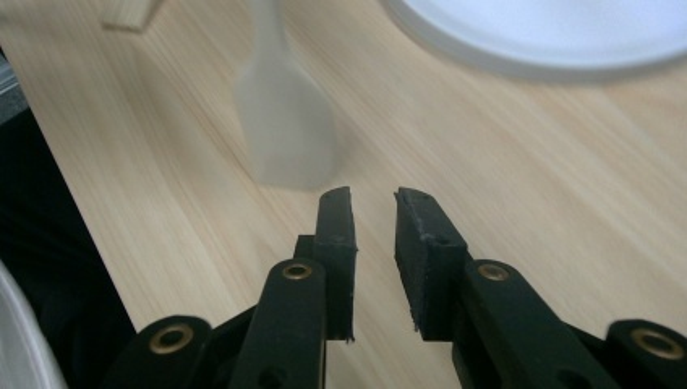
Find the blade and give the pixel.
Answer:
(289,128)

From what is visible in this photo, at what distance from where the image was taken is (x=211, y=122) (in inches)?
7.31

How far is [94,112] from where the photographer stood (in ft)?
0.64

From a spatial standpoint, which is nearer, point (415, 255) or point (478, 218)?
point (415, 255)

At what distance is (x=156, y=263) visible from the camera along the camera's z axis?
0.16m

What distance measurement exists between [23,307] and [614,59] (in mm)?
342

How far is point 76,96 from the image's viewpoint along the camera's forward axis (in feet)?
0.66

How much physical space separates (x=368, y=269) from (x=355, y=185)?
0.04m

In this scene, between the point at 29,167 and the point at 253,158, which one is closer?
the point at 253,158

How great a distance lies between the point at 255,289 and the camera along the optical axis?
0.506ft

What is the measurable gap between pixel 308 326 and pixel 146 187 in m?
0.15

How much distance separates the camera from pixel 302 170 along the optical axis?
171 millimetres

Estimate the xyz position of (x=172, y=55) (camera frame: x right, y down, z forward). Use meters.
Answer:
(-0.099, -0.081, 0.204)

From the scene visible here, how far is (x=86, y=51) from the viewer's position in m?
0.21

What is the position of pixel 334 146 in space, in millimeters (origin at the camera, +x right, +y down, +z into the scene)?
(-4, -23, 173)

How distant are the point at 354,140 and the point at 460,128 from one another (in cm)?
5.2

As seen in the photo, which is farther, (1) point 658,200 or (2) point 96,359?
(2) point 96,359

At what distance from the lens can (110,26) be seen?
21.6cm
